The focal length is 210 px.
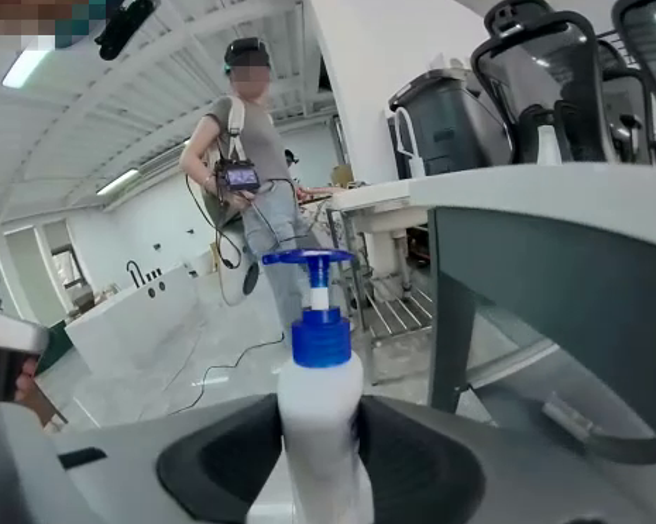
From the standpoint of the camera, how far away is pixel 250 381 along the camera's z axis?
101.5 cm

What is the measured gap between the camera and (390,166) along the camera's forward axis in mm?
1295

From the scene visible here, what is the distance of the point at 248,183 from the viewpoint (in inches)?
27.42

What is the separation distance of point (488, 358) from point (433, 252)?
27.15 inches

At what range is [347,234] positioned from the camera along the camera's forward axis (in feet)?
2.182

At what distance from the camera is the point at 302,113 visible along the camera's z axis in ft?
13.165

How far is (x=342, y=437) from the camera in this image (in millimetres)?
82

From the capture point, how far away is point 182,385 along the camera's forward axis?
1.043m

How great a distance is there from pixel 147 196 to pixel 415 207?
5805 mm

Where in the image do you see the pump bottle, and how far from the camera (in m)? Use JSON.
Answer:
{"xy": [319, 419], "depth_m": 0.080}

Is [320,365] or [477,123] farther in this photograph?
[477,123]

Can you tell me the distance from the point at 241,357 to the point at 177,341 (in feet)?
3.181

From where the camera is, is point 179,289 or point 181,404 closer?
point 181,404

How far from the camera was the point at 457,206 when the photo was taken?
0.593ft

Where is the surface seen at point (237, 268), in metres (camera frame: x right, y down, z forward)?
(-0.424, 0.023, 0.952)

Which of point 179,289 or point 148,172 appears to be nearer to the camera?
point 179,289

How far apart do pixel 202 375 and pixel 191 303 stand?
173.7cm

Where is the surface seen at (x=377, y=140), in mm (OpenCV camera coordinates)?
(307, -769, 1256)
